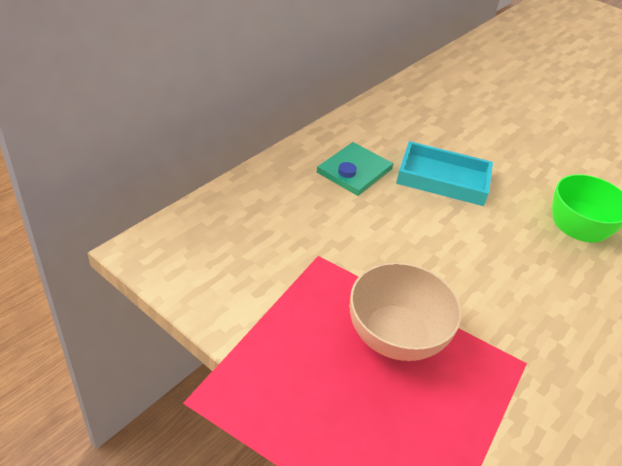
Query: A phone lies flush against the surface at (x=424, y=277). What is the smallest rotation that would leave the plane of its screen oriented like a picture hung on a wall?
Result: ~6 deg
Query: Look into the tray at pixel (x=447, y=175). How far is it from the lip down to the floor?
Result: ~20 millimeters
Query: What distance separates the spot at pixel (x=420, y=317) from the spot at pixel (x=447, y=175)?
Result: ~315 millimeters
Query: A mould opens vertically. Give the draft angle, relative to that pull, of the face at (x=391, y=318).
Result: ~90 deg
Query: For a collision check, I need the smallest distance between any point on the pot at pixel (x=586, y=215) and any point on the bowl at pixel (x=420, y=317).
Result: ~271 millimeters
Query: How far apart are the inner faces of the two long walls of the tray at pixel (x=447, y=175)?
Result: ~75 millimeters
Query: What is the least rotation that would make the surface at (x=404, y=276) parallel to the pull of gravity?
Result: ~13 deg
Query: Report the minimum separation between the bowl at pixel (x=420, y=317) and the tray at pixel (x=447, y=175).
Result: ~230 millimeters
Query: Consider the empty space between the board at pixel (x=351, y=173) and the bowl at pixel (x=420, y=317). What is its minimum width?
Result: ~200 millimeters
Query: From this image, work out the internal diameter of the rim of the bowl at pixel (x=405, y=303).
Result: ~127 millimeters
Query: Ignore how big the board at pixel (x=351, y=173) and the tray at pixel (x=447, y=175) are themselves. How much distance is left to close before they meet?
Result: ~13 millimeters
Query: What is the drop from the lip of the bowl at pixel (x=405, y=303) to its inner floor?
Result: ~51 millimeters
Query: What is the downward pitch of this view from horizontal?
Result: ~43 deg
